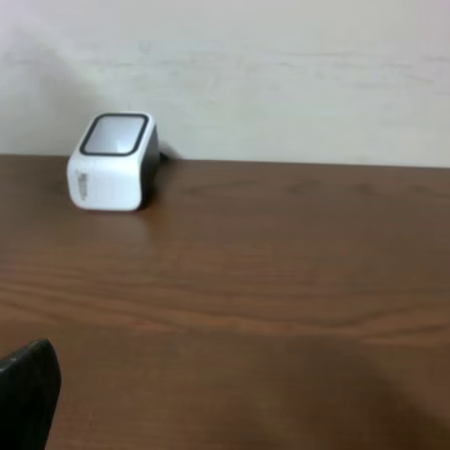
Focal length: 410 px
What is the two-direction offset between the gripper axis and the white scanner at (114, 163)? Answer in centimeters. left: 16.1 centimeters; down: 5.8 centimeters
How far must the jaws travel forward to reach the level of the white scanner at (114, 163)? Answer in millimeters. approx. 374 millimeters
